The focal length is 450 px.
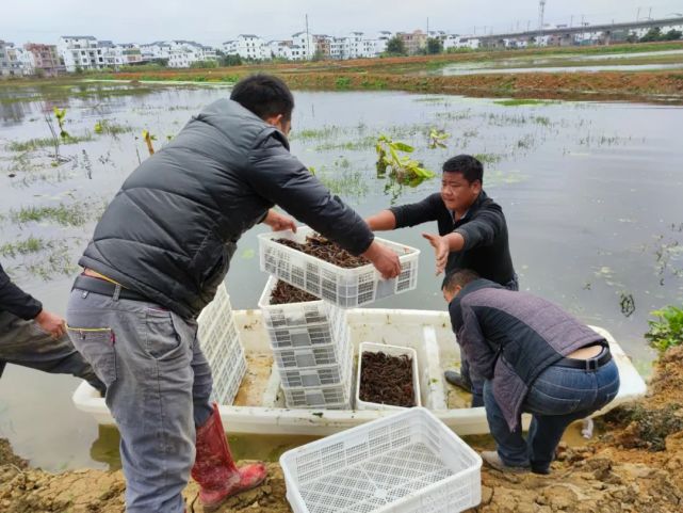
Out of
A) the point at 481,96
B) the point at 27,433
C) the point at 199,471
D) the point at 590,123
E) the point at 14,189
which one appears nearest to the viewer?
the point at 199,471

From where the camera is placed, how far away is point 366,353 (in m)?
3.90

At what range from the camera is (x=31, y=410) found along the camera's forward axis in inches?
147

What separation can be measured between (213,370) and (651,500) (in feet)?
8.73

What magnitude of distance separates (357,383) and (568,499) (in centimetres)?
168

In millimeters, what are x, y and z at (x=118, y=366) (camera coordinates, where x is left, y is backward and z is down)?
(799, -1613, 394)

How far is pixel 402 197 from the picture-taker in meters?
8.24

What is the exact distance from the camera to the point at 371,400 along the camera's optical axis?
11.4 ft

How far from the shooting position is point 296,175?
1668 mm

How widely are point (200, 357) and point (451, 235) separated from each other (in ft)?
4.78

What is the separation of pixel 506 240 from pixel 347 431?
4.96 ft

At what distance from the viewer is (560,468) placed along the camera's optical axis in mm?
2719

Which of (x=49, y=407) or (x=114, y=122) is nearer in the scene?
(x=49, y=407)

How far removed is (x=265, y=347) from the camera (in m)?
4.29

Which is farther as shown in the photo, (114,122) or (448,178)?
(114,122)

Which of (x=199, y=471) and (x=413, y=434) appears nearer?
(x=199, y=471)

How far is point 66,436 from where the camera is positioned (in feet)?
11.4

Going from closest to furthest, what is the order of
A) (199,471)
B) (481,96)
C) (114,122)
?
(199,471) → (114,122) → (481,96)

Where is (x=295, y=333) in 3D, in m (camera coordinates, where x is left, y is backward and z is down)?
(0.30, -2.96, 0.50)

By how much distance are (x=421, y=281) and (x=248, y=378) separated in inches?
94.1

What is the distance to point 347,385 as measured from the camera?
3318 mm

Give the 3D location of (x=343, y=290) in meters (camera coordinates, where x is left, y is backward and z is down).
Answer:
(-0.01, -2.43, 0.18)

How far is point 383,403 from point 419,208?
149 cm
